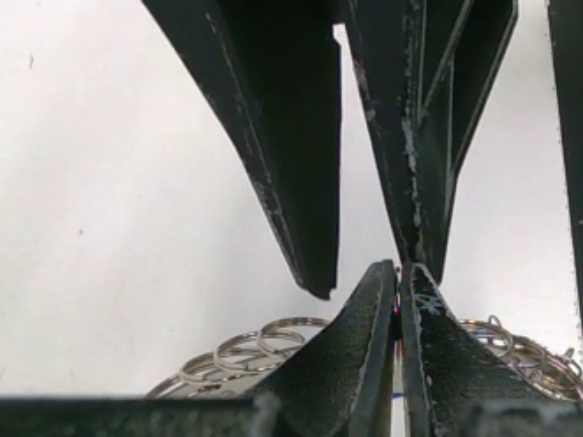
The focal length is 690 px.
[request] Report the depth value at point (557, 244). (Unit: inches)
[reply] ~13.2 inches
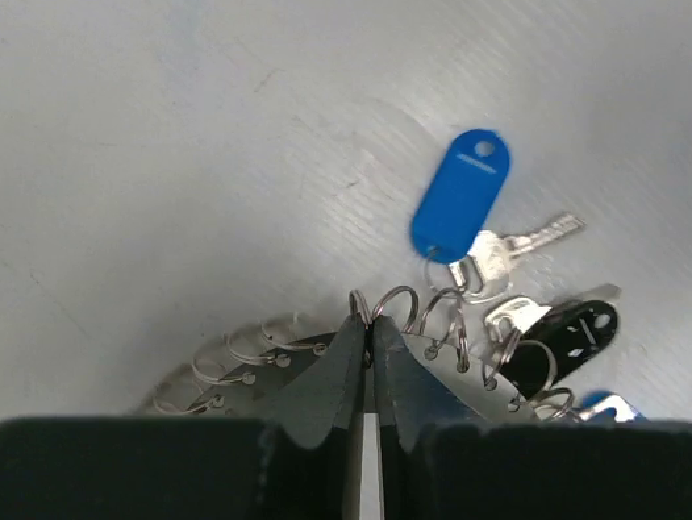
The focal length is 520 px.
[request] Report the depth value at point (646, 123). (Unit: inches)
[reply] ~7.2 inches
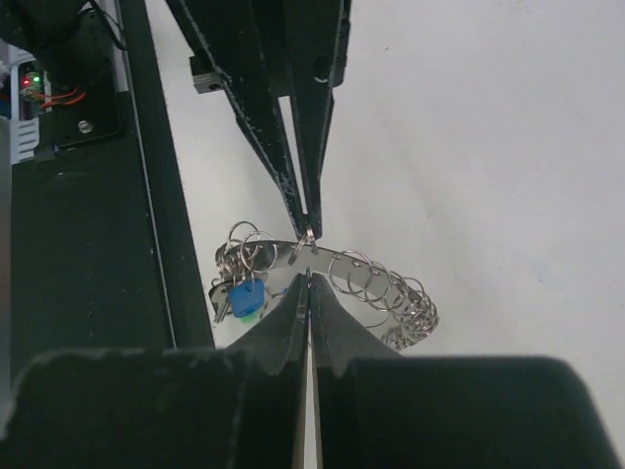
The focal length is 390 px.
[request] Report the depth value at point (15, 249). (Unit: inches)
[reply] ~14.1 inches
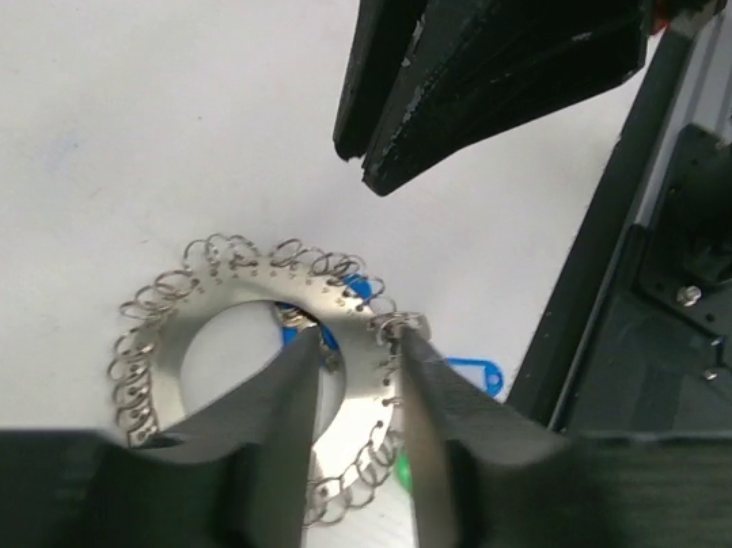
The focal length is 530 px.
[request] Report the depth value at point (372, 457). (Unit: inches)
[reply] ~10.9 inches
